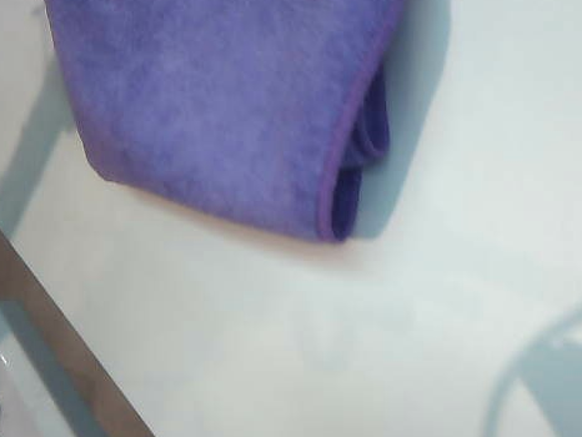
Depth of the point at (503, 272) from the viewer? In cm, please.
17.3

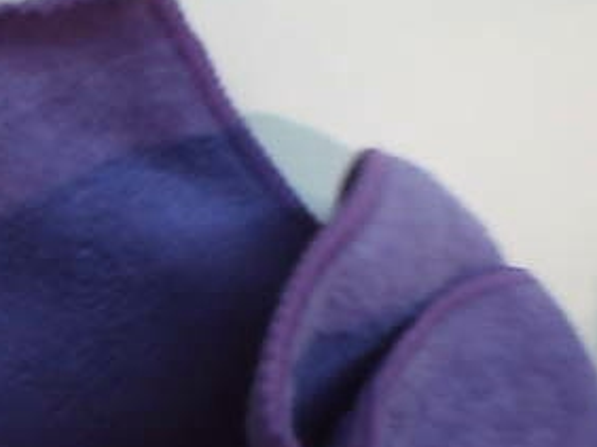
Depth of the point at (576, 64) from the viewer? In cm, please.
24.2

